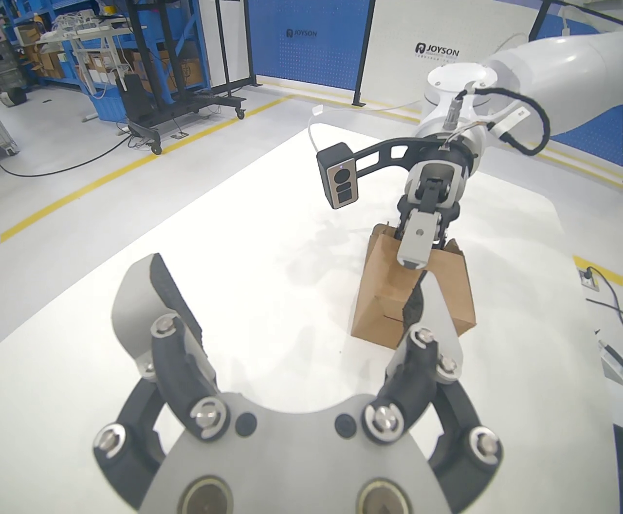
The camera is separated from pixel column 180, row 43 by 7 feet.
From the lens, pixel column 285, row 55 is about 9 feet away.
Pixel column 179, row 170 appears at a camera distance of 5 feet.
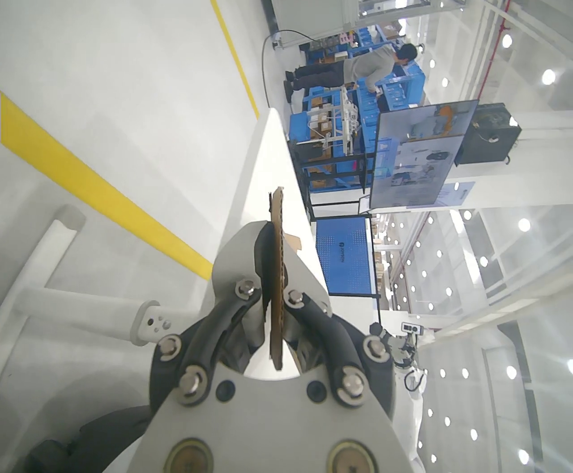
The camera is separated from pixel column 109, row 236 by 2 feet.
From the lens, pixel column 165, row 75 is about 3 feet away.
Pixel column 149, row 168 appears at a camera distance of 3 feet.
